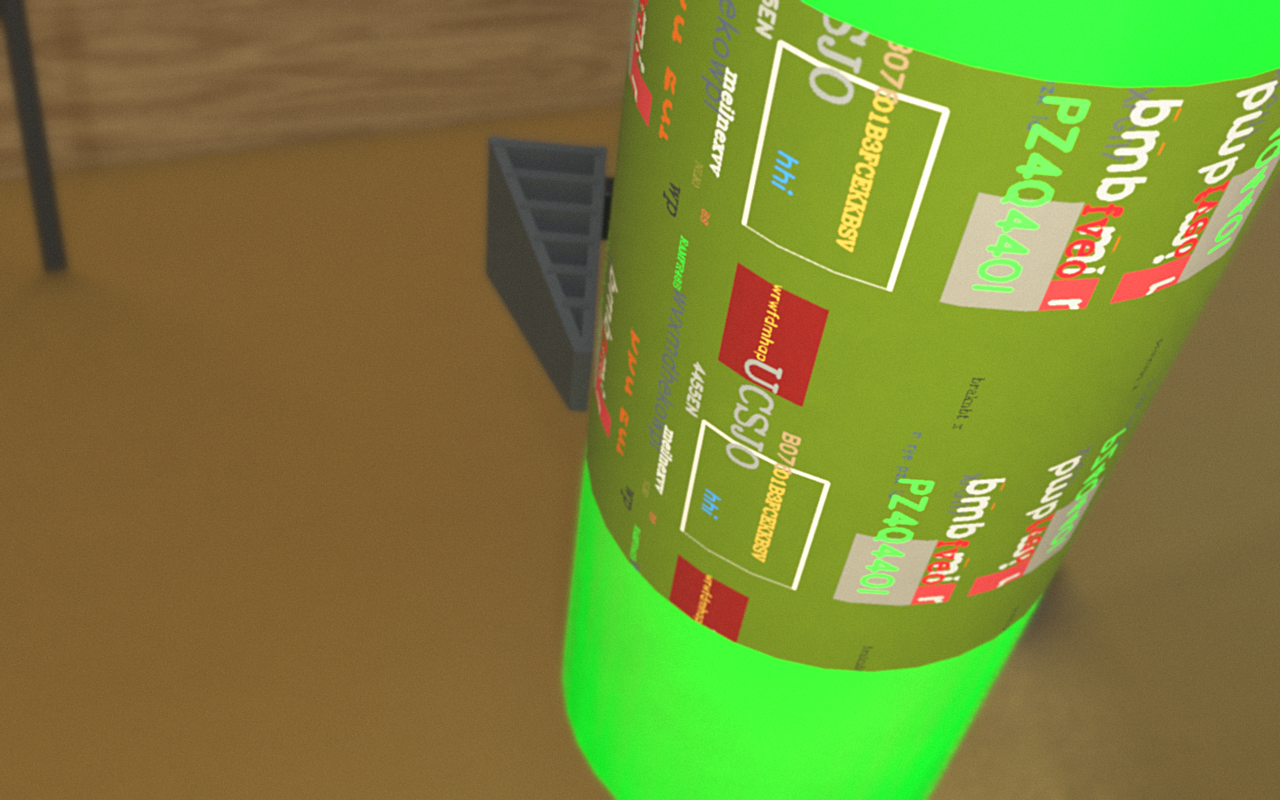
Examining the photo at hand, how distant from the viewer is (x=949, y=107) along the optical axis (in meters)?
0.148

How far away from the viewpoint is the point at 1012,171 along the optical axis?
0.500 feet

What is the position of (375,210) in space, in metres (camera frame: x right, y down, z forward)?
(-0.385, -0.276, 2.076)

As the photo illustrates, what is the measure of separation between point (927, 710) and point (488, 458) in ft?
2.106

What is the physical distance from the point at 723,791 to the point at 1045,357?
126mm

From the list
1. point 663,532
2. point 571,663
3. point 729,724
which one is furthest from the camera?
point 571,663

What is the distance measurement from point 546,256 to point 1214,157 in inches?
5.46

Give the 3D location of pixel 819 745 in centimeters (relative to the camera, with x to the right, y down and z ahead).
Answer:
(3.1, 6.0, 24.9)

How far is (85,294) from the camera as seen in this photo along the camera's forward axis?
4.997ft

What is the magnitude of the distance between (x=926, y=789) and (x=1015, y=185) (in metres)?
0.169

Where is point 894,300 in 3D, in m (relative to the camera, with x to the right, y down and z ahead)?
(0.030, -0.012, 0.169)

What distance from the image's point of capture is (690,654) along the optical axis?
0.241 m

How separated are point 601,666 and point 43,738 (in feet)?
1.211

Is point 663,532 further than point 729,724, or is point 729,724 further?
point 729,724

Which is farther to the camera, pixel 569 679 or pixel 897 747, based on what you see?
pixel 569 679

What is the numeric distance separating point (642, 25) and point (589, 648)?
13.4 centimetres

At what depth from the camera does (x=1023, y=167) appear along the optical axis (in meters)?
0.152

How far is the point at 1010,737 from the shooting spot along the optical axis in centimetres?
51.2

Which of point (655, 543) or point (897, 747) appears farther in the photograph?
point (897, 747)

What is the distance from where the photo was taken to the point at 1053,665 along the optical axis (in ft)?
1.851

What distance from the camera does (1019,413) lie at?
18.3cm

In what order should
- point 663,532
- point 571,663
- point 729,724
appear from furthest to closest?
point 571,663, point 729,724, point 663,532

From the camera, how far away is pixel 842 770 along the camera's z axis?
257mm
